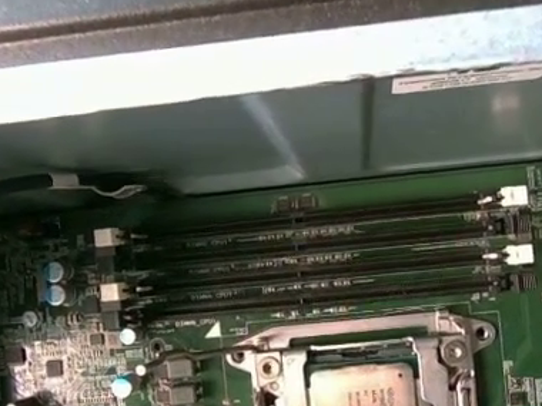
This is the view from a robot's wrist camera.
Can you tell how far the surface at [420, 43] is from the camera? Tell me briefly.
Estimated at 0.069 metres.
Can you tell how far the surface at [534, 361] is from the camera? Tell me briefly.
Estimated at 0.199 metres.
Can you tell how far the surface at [160, 207] is from the camera? Tell me briefly.
Estimated at 0.228 metres.
Can you tell how far the surface at [208, 344] is from the camera? Tell me briefly.
Estimated at 0.220 metres.
Can you tell how far the surface at [477, 324] is from the camera? Tell me briefly.
Estimated at 0.202 metres.
Can you tell how far the surface at [522, 298] is from the camera? Tell me briefly.
Estimated at 0.202 metres.
Estimate how far from the lens the surface at [238, 284] is. Tell me briefly.
The surface at [238, 284] sits about 0.219 metres away.
